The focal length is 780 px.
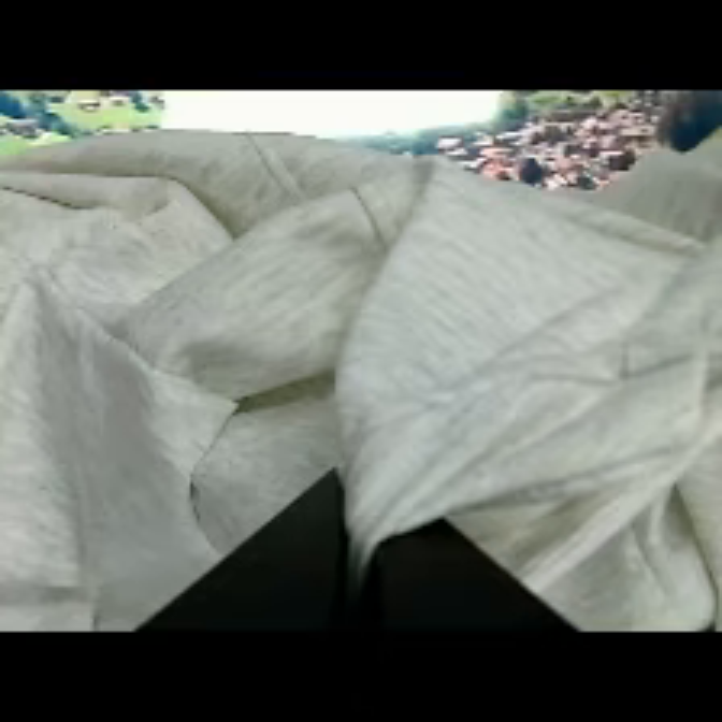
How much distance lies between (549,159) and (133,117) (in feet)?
0.747

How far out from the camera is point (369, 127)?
0.416 m

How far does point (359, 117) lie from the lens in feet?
1.364

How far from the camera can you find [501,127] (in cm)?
43.4

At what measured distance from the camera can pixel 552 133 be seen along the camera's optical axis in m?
0.439

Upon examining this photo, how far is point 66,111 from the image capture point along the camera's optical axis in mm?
387

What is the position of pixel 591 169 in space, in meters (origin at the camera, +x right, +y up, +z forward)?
(0.145, 0.117, 0.441)

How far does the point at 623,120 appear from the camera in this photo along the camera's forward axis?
1.471 feet

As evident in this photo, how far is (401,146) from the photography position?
1.381 feet

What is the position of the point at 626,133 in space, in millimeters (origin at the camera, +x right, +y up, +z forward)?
(168, 139, 448)

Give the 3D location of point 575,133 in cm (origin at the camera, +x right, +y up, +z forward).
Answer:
(13.6, 13.7, 44.2)

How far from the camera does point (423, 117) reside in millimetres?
422

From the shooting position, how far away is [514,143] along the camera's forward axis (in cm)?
43.3
